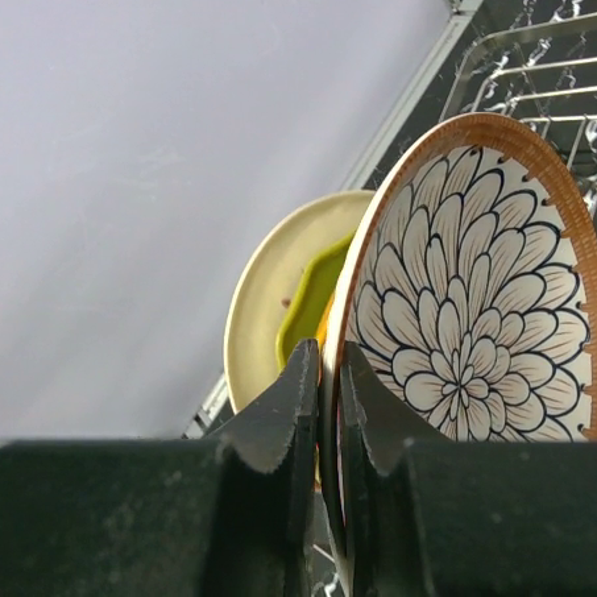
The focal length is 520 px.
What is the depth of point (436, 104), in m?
0.579
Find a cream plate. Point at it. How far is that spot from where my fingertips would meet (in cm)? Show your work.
Where the fingertips would meet: at (328, 353), depth ≈ 14.9 cm
Cream plate: at (319, 224), depth ≈ 33.4 cm
Ahead = object depth - fingertip depth = 33.4 - 14.9 = 18.5 cm
Right of the fingertips ≈ -0.8 cm
Down from the fingertips ≈ -5.9 cm
Total distance = sqrt(ahead^2 + right^2 + down^2) = sqrt(18.5^2 + (-0.8)^2 + (-5.9)^2) = 19.4 cm
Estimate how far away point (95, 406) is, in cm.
60.7
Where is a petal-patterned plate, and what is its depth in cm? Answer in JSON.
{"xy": [475, 299], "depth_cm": 20.4}
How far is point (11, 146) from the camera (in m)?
0.457
